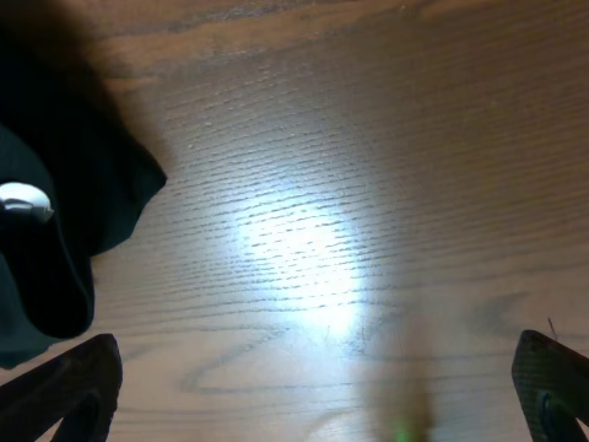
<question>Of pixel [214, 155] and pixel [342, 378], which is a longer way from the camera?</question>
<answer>pixel [342, 378]</answer>
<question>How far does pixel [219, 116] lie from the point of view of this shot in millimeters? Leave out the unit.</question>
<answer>222</answer>
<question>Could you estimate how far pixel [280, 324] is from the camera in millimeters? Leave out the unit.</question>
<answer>288</answer>
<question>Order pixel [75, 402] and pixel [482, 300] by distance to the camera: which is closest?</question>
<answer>pixel [75, 402]</answer>
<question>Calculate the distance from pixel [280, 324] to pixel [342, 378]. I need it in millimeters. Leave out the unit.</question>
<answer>71</answer>
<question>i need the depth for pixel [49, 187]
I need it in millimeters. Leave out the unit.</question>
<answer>222</answer>
